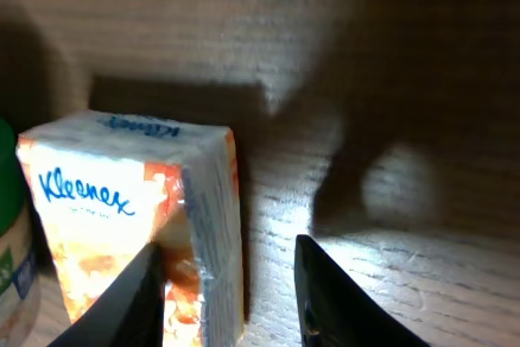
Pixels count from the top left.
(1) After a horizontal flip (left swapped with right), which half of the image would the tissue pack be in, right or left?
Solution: right
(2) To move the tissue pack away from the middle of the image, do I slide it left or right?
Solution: left
